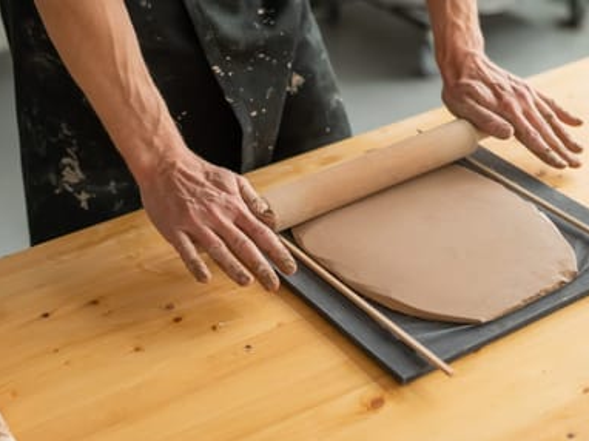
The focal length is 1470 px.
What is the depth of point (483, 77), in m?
1.92
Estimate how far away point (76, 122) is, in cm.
194.4
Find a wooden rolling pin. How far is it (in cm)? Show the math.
Position in the image: (367, 173)
Opposite edges: (265, 213), (478, 131)
Apparent size = sqrt((478 - 265)^2 + (213 - 131)^2) = 228 px
True size: about 27.5 cm
Depth = focal length * true size / apparent size = 1470 * 27.5 / 228 = 177.3 cm
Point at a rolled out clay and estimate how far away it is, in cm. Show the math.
Position in the image: (444, 249)
Opposite edges: (293, 233), (574, 258)
Apparent size = sqrt((574 - 293)^2 + (258 - 233)^2) = 282 px
True size: about 32.4 cm
Depth = focal length * true size / apparent size = 1470 * 32.4 / 282 = 168.9 cm
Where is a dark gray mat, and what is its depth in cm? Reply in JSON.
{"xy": [481, 333], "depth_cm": 159.1}
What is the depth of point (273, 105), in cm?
198.9
